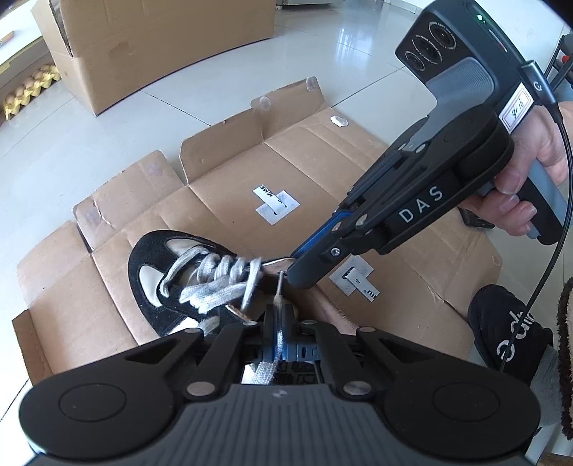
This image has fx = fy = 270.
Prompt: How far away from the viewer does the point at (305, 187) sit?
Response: Roughly 335 mm.

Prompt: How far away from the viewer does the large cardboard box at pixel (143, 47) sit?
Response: Roughly 380 mm.

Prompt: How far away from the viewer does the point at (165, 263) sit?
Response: Roughly 218 mm.

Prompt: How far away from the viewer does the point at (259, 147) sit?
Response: Roughly 366 mm.

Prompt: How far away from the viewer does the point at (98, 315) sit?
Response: Roughly 238 mm.

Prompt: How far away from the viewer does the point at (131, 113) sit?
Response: Roughly 417 mm.

